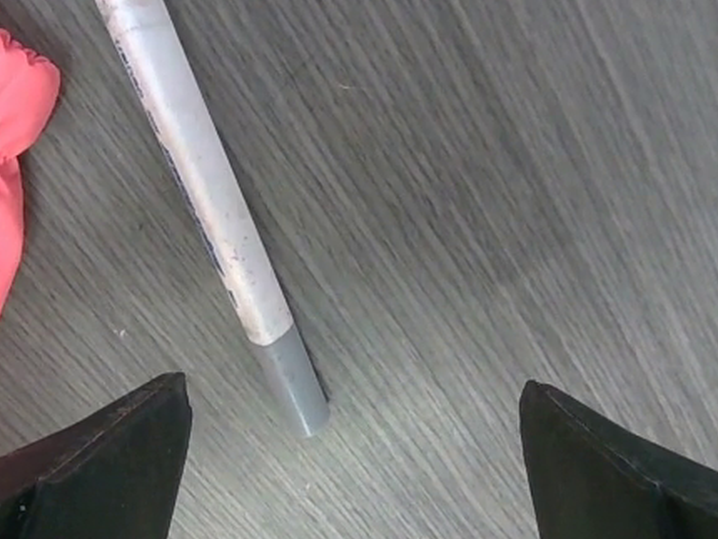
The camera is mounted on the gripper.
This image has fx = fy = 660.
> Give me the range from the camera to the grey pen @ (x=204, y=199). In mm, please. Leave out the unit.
151
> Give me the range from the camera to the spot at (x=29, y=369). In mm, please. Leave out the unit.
174
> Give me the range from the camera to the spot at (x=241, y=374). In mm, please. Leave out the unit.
178
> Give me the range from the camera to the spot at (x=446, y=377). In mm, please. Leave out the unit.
182
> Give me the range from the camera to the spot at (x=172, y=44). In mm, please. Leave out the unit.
143
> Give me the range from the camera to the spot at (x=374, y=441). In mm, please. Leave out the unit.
188
